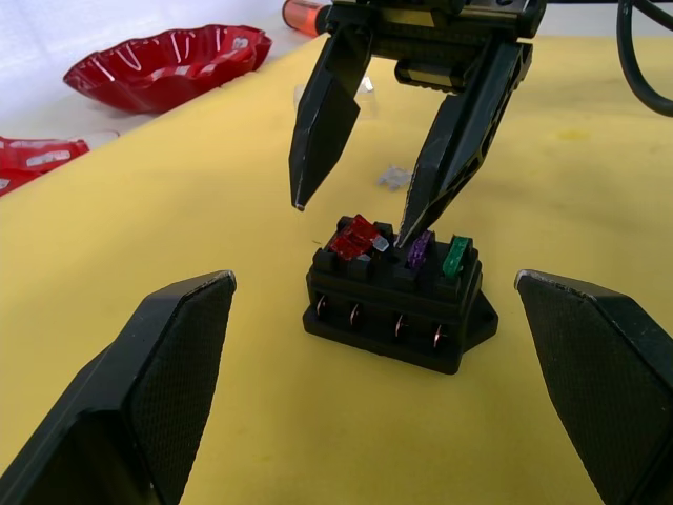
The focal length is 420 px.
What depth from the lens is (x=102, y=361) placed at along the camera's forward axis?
63 millimetres

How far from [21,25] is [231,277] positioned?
64.6 centimetres

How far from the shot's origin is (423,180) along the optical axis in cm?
14.6

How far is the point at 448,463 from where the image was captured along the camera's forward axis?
124 mm

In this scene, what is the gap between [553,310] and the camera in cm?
8.7

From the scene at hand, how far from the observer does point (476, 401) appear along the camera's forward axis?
5.53 inches

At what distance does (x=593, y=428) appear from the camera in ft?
0.238

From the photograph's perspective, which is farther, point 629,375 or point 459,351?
point 459,351

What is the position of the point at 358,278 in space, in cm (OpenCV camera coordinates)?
(0.9, 1.2, 16.0)

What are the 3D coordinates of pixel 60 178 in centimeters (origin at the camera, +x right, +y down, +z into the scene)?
(-21.4, -5.3, 32.2)

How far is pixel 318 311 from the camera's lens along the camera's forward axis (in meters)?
0.172

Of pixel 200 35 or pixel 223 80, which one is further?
pixel 200 35

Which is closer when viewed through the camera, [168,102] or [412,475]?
[412,475]

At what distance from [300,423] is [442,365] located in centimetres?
5.5

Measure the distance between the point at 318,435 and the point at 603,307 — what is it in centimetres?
9.8

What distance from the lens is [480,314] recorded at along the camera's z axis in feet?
0.535

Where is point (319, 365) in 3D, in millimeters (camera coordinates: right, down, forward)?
(-6, 46, 161)

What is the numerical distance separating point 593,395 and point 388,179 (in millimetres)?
202

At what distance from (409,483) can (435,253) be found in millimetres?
82

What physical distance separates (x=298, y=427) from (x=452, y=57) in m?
0.146

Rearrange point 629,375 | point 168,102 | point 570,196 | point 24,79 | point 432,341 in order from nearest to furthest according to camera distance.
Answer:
1. point 629,375
2. point 432,341
3. point 570,196
4. point 168,102
5. point 24,79

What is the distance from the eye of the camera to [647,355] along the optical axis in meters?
0.063

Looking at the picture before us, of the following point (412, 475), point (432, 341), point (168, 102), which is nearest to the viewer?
point (412, 475)
